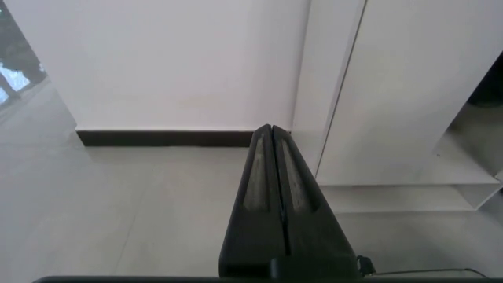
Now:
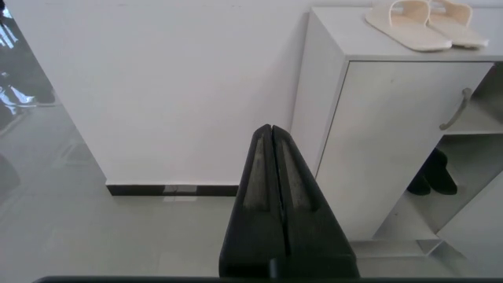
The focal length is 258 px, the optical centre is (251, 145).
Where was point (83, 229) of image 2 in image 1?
[47, 181]
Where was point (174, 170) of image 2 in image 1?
[154, 110]
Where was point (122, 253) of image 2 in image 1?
[91, 206]
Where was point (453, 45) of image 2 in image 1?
out of view
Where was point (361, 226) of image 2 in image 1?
[392, 160]
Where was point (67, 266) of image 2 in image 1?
[21, 220]
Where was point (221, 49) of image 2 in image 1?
out of view
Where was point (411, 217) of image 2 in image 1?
[456, 158]
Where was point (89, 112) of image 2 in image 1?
[35, 21]
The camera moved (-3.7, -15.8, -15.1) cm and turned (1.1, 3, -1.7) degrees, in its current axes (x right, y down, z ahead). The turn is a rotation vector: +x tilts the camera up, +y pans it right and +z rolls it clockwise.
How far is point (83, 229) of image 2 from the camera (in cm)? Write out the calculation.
In image 1: (47, 181)
Lens distortion: small
Without the rotation = (47, 181) rotated by (-1.1, -3, 1.7) degrees = (22, 181)
Disparity in x = 22 - 83 = -61 px
Pixels from centre = 22 - 251 = -229 px
Depth = (focal length · move right - pixels from centre · move ahead) / disparity = (258 · (-3.7) - (-229) · (-15.1)) / (-61) = (-954.6 - 3457.9) / (-61) = -4412.5 / (-61) = 72.3 cm
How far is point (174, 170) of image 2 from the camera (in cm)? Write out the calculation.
In image 1: (154, 110)
Lens distortion: small
Without the rotation = (154, 110) rotated by (-1.1, -3, 1.7) degrees = (140, 111)
Disparity in y = 111 - 170 = -59 px
Pixels from centre = 111 - 145 = -34 px
Depth = (focal length · move down - pixels from centre · move ahead) / disparity = (258 · (-15.8) - (-34) · (-15.1)) / (-59) = (-4076.4 - 513.4) / (-59) = -4589.8 / (-59) = 77.8 cm
